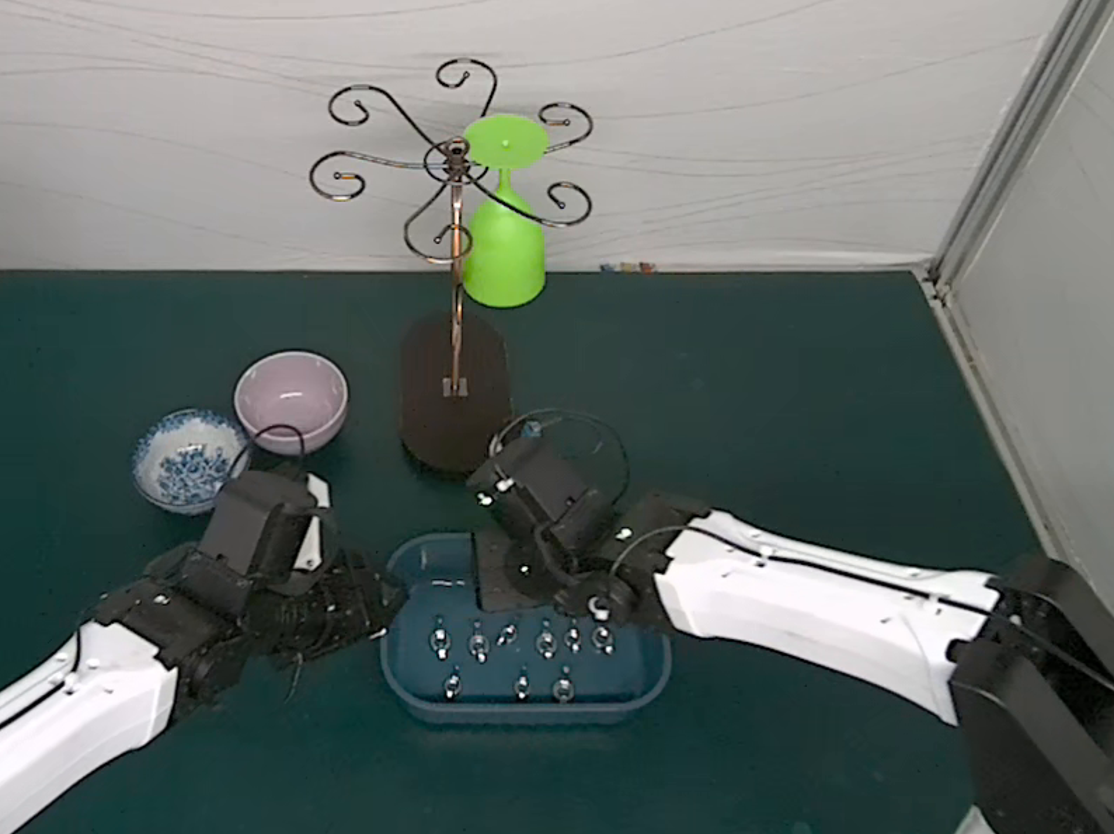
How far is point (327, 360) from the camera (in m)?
1.069
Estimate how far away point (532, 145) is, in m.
0.891
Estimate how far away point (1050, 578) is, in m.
0.494
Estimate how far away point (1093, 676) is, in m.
0.502
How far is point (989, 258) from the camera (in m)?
1.204
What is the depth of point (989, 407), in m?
1.171
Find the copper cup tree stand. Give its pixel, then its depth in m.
(456, 377), 1.091 m
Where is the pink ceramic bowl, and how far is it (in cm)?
(288, 401), 107.0 cm
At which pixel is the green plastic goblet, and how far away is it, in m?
(504, 251), 0.949 m
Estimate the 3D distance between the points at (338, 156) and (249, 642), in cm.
41.1
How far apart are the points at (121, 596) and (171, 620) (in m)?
0.034
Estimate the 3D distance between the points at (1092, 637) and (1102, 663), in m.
0.012
